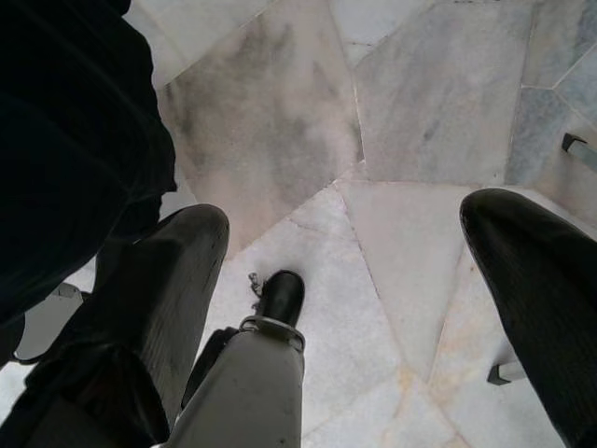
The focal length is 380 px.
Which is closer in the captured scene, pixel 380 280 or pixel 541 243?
pixel 541 243

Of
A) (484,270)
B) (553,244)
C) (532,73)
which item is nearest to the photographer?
(553,244)

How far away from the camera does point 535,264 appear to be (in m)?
0.074

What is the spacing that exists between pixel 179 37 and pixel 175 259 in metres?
0.664

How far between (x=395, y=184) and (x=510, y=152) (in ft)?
0.651

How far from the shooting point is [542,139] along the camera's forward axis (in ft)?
2.051

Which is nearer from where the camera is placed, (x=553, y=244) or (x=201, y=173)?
(x=553, y=244)

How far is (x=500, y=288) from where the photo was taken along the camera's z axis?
0.284ft

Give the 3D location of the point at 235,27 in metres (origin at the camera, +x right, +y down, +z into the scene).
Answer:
(-0.109, -0.321, 0.633)

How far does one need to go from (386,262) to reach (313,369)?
22.1 centimetres

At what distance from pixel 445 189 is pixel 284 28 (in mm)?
381

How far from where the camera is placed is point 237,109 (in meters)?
0.638

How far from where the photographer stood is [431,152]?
63.1 centimetres

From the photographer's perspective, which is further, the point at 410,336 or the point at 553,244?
the point at 410,336

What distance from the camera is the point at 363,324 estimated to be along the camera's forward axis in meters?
0.643

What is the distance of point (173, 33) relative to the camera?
635mm

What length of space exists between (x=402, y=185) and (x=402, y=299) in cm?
19.2

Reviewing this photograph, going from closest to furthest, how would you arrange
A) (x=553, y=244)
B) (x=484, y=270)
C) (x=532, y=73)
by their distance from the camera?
(x=553, y=244)
(x=484, y=270)
(x=532, y=73)

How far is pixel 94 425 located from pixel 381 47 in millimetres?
666

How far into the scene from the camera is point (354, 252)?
0.639m

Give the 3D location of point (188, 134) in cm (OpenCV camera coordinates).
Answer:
(-18.9, -14.3, 64.1)

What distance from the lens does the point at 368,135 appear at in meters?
0.633

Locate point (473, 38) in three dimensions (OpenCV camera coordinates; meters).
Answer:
(0.287, -0.299, 0.625)
